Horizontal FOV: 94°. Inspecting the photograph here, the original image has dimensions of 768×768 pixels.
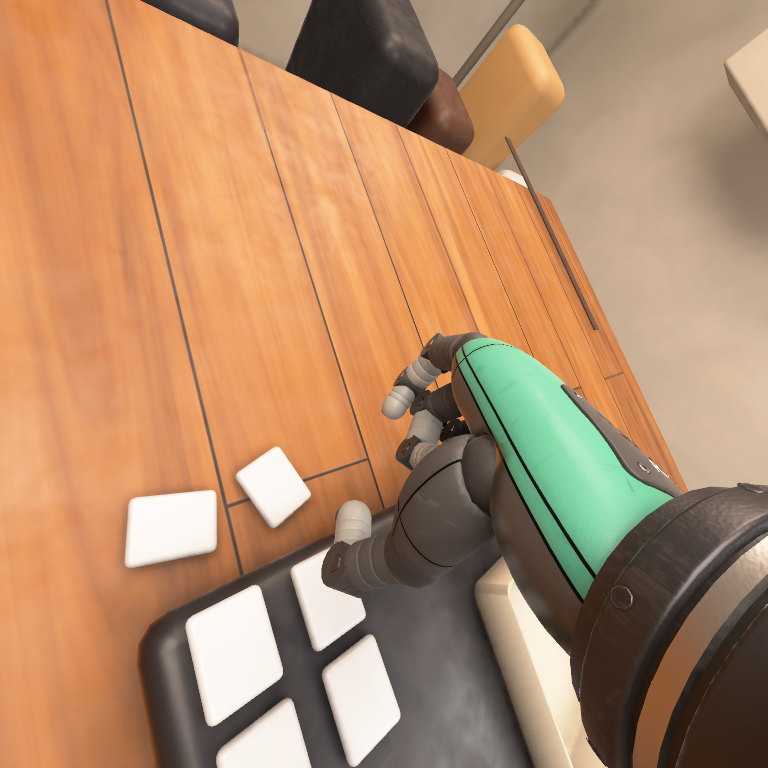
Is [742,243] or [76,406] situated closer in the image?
[76,406]

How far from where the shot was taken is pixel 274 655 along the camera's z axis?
19.6 cm

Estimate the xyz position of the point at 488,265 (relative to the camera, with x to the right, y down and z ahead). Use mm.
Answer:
(182, -206, 623)

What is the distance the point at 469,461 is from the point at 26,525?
9.57 inches

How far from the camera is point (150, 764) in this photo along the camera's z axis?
190 mm

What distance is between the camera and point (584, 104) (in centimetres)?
197.2

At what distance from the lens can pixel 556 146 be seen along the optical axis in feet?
6.900

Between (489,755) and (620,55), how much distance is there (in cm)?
274.3

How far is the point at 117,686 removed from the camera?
0.193 meters

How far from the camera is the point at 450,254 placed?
22.01 inches

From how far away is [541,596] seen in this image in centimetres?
7.1

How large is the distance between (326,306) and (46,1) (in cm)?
34.0

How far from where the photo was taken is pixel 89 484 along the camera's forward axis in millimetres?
214

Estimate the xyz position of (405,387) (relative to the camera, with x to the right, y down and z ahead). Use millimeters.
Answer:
(12, 2, 196)

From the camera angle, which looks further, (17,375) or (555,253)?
(555,253)

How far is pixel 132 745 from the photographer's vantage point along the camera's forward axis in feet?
0.619

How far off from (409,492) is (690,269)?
2.269m

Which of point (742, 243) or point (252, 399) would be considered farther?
point (742, 243)

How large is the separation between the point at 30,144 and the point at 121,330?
15.3 centimetres

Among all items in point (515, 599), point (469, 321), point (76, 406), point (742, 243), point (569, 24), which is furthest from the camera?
point (569, 24)

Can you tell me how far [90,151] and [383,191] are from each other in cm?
33.5

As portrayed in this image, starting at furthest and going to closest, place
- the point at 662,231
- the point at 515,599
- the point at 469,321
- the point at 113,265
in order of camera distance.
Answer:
the point at 662,231, the point at 469,321, the point at 515,599, the point at 113,265

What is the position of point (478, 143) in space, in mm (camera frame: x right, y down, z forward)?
(348, -886, 1318)
